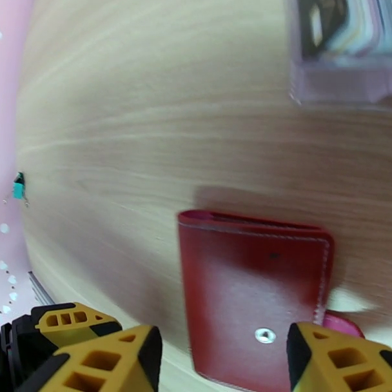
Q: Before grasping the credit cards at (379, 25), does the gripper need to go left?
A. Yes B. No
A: B.
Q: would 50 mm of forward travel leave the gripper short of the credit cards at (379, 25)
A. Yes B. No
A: B.
